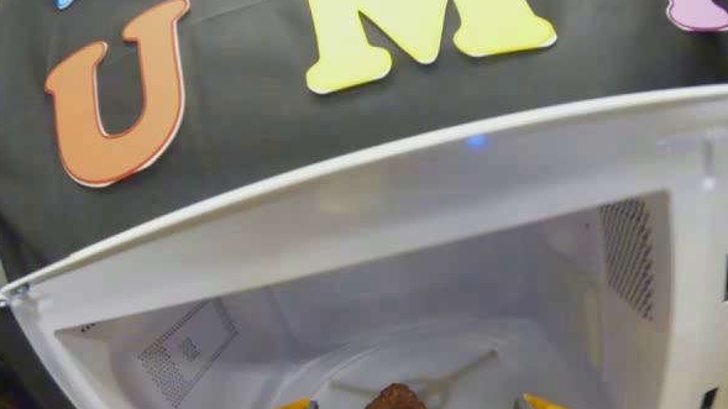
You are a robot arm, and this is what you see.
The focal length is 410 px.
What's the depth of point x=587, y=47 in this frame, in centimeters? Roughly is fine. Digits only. 48
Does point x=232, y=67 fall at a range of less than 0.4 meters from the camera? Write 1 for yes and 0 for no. 0
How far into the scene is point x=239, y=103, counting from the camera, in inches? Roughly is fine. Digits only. 21
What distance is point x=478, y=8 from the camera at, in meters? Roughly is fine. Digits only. 0.51
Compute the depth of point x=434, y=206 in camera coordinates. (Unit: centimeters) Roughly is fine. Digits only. 10
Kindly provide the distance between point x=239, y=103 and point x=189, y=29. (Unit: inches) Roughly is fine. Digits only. 7
